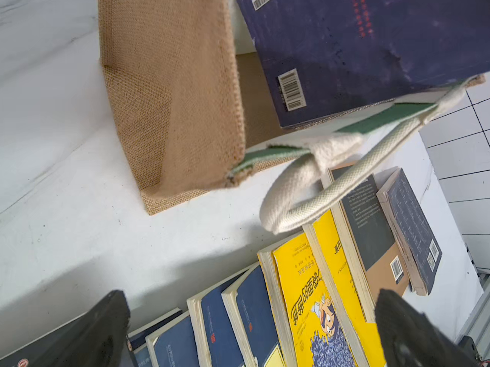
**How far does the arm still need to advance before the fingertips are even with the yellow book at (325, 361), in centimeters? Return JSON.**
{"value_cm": 10.7}

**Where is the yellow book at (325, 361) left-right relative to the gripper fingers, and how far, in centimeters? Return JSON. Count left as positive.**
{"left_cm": -9.4}

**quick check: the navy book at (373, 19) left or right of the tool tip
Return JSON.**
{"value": "right"}

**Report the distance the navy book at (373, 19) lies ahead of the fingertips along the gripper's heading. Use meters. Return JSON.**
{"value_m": 0.169}

